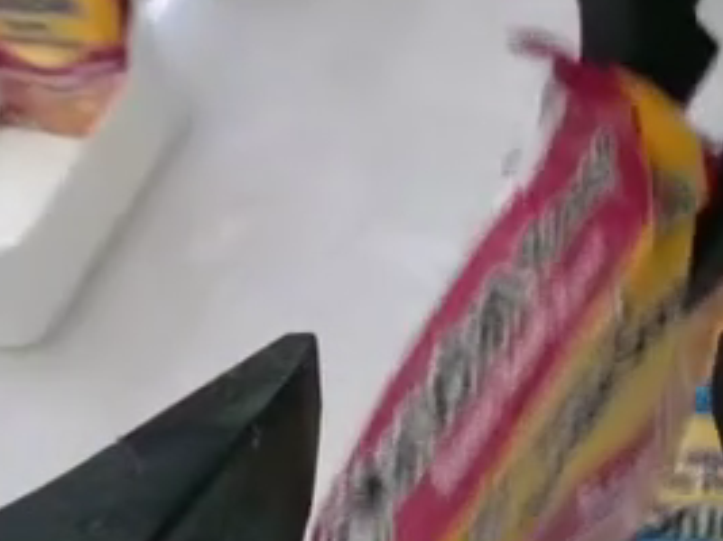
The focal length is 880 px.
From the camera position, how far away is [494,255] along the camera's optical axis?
0.157 m

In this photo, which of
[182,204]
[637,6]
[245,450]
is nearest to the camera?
[245,450]

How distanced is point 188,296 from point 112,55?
0.450 feet

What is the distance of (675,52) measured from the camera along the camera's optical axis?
8.29 inches

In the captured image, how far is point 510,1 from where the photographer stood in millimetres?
509

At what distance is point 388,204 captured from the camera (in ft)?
1.508

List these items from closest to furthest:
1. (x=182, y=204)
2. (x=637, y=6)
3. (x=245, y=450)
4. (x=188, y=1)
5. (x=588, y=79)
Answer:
(x=245, y=450), (x=588, y=79), (x=637, y=6), (x=182, y=204), (x=188, y=1)

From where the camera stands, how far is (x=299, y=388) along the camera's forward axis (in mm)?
94

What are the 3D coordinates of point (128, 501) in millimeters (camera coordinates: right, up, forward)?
(-17, -17, 68)

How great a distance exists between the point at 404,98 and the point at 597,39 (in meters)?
0.295

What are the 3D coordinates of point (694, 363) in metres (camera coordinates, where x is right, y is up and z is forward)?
(0.079, -0.022, 0.201)

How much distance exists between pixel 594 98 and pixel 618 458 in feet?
0.261

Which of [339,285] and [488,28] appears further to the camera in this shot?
[488,28]

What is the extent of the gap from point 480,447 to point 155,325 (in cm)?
33.5

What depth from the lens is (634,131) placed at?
0.152 m

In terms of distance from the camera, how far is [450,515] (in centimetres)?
15.3

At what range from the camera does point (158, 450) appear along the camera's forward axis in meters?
0.077

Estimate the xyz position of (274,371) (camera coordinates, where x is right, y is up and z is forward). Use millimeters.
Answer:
(-9, -11, 94)

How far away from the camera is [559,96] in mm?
159

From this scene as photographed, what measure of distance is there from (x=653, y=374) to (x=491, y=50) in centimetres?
34.6

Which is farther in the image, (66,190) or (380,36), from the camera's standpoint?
(380,36)
